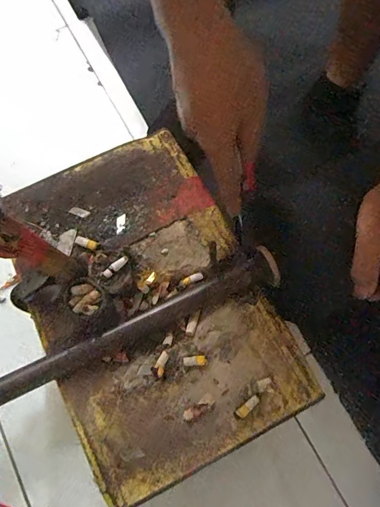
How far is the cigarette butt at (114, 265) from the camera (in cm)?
38.0
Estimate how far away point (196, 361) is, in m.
0.377
